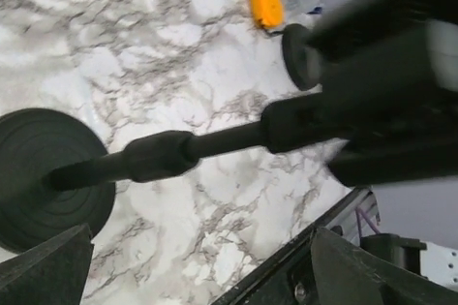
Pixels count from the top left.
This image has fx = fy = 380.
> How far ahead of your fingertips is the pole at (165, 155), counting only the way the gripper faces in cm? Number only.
4.8
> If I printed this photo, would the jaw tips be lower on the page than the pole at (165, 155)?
yes
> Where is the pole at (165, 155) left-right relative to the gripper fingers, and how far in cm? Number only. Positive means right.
-1.8
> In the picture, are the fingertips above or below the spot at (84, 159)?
below
